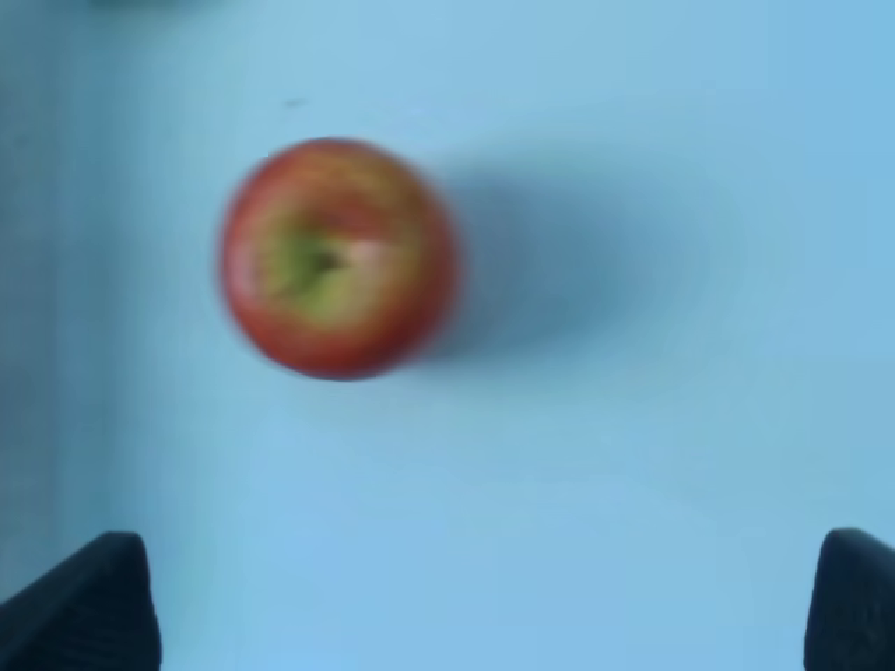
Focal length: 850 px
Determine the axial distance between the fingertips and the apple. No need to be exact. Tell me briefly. Roughly 161 mm ahead of the tips.
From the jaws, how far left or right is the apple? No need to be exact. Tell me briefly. Just about 33 mm to the left.
